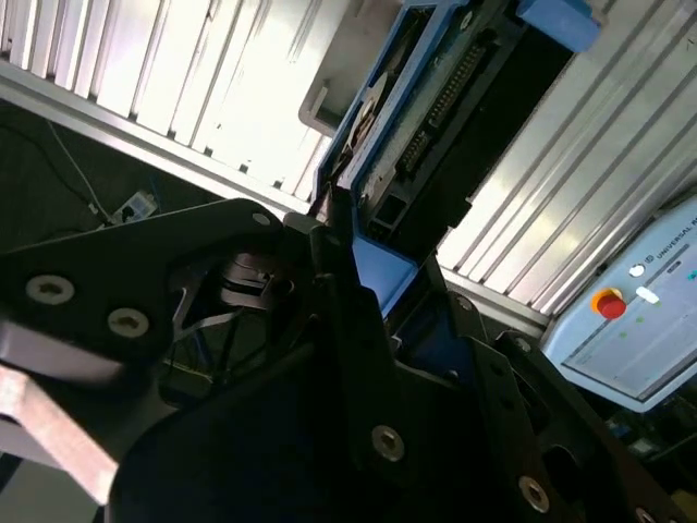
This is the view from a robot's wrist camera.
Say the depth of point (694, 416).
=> ~1.818 m
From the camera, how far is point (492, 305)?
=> ~0.566 m
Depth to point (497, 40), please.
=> ~0.097 m
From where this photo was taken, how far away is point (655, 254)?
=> ~0.494 m
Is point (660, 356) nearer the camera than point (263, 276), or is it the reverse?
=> point (263, 276)
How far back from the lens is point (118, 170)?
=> ~1.298 m
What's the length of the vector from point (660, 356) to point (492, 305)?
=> ~0.242 m
